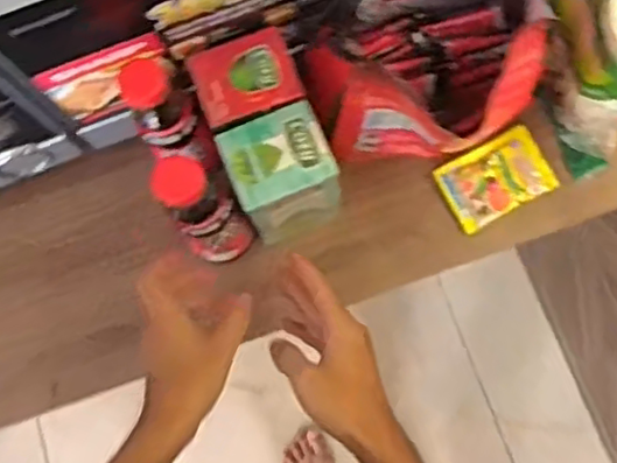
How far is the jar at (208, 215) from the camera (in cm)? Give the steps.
Opposite edges: (161, 156), (236, 259)
Actual size ≈ 10.4 cm
Size in the image = √((236 - 161)² + (259 - 156)²) = 127 px
Focal length ≈ 760 px
Depth = focal length × actual size / size in the image = 760 × 10.4 / 127 = 62.2 cm
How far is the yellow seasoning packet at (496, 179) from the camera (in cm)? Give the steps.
Opposite edges: (447, 206), (543, 153)
Actual size ≈ 10.4 cm
Size in the image = √((543 - 447)² + (206 - 153)²) = 110 px
Depth = focal length × actual size / size in the image = 760 × 10.4 / 110 = 71.9 cm
